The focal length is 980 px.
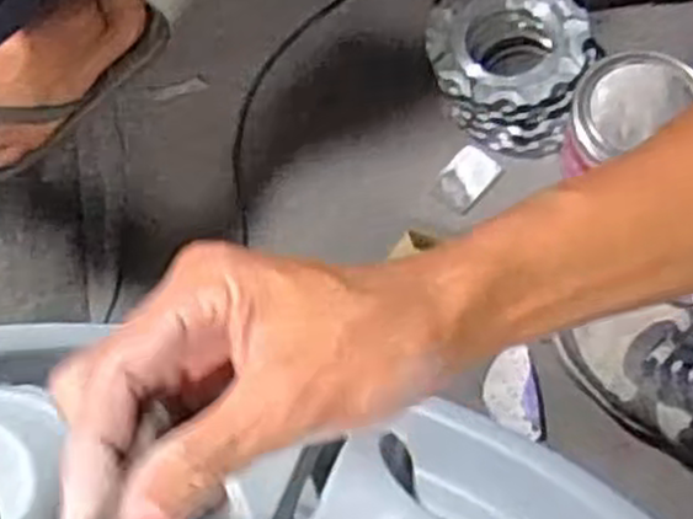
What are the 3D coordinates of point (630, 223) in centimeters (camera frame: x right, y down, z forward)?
(10.6, -1.4, 36.0)

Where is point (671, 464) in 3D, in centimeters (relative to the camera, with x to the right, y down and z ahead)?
(24.2, 15.3, 72.1)

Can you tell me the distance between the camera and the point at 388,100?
0.90 metres

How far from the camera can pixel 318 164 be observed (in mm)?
818

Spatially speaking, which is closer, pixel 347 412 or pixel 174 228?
pixel 347 412

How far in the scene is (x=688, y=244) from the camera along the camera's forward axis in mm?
369

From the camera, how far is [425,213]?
81.9 cm

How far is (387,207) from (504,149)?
110 millimetres

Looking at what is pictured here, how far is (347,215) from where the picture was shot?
810 millimetres

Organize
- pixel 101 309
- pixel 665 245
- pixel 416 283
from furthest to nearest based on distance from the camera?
pixel 101 309, pixel 665 245, pixel 416 283

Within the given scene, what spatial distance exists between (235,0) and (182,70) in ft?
0.27

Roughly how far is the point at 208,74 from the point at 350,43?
131mm

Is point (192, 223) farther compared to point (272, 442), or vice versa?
point (192, 223)

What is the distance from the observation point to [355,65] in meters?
0.89

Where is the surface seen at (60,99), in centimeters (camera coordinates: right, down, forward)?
(-24.8, -14.0, 86.0)

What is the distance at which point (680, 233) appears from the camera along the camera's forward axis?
366mm

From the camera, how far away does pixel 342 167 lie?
32.25 inches

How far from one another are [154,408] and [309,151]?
54.5 cm

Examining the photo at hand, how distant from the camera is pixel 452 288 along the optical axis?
330 millimetres

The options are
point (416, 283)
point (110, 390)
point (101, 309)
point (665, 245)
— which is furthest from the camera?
point (101, 309)

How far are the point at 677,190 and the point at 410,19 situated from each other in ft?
1.87

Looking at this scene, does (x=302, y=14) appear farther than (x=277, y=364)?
Yes

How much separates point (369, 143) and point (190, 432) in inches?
22.33
